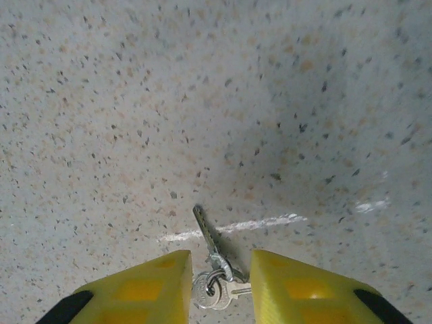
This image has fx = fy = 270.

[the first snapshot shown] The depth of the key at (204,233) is one hundred thirty millimetres.
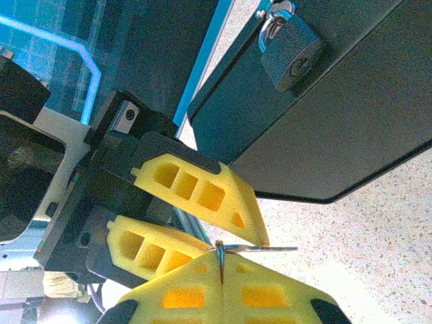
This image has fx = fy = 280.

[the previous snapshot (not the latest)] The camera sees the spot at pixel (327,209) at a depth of one hundred eleven millimetres.
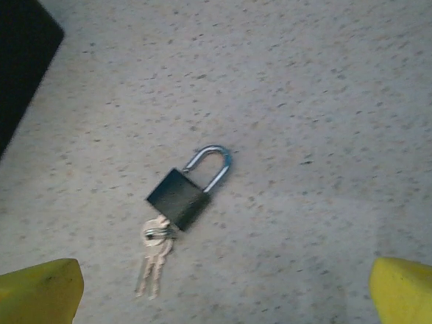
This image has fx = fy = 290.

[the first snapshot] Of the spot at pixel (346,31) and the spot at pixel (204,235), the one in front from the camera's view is the spot at pixel (346,31).
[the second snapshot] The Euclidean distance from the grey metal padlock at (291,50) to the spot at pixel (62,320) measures three thousand four hundred twenty-two millimetres.
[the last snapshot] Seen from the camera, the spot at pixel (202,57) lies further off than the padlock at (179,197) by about fifty-one millimetres.
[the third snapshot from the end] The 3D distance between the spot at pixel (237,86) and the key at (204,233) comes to seventy-one millimetres.
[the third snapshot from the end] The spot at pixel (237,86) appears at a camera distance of one hundred six millimetres.
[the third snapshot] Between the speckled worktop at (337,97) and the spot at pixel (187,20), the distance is one hundred forty-one millimetres.
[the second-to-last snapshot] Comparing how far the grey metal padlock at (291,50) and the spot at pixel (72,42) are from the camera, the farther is the spot at pixel (72,42).
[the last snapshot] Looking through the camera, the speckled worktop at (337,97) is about one hundred ninety-seven millimetres away.
